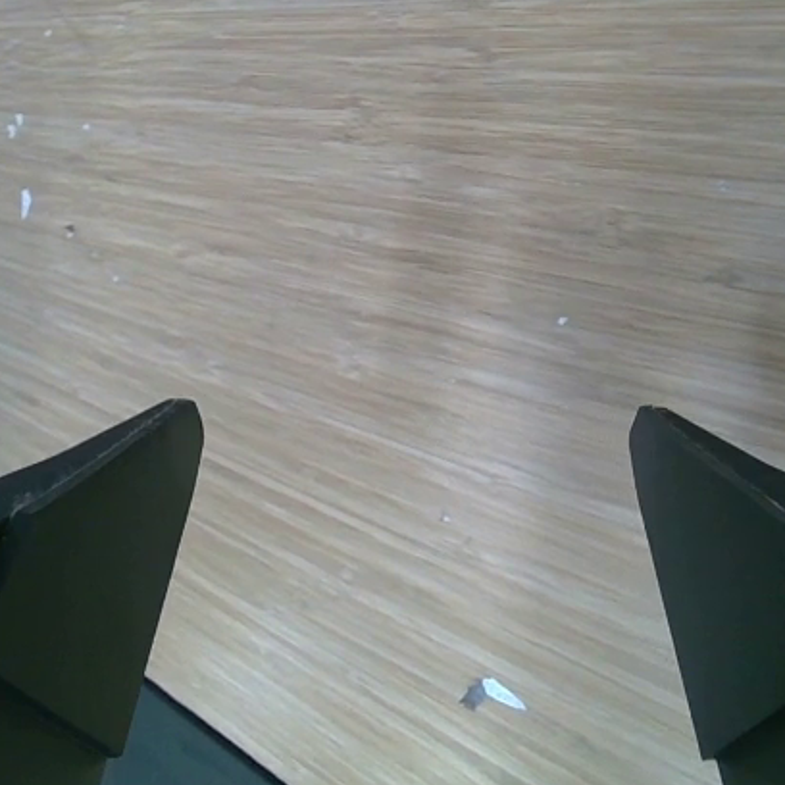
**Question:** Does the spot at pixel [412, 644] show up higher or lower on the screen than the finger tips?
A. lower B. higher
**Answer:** A

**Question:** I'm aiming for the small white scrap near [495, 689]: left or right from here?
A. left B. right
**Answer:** B

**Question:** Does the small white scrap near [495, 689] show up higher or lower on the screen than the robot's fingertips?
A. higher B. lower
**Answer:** B

